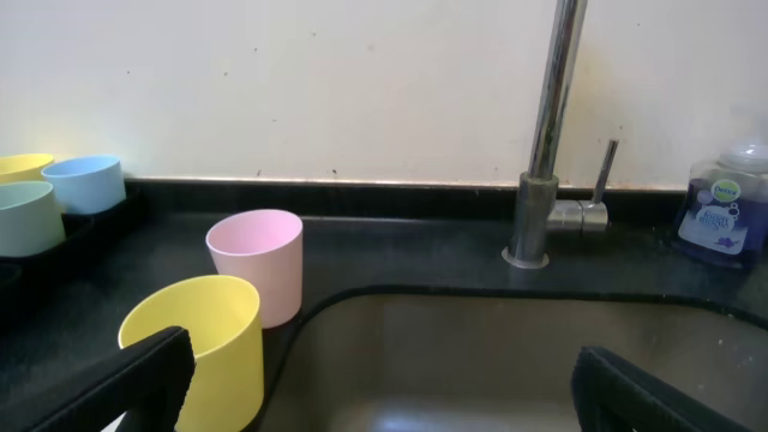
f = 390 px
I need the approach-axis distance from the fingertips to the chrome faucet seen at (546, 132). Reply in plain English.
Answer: The fingertips would draw even with the chrome faucet seen at (546, 132) after a forward move of 0.324 metres.
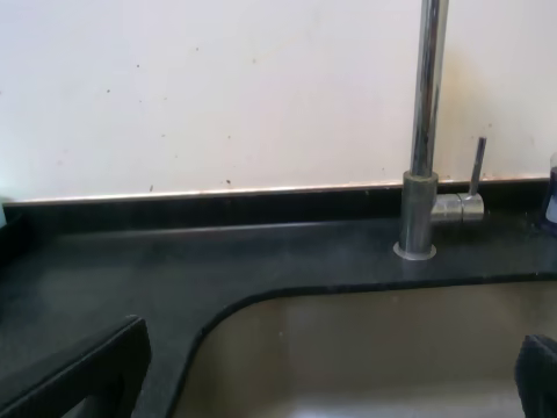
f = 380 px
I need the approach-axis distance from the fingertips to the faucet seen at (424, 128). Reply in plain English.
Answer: The fingertips would draw even with the faucet seen at (424, 128) after a forward move of 0.339 metres.
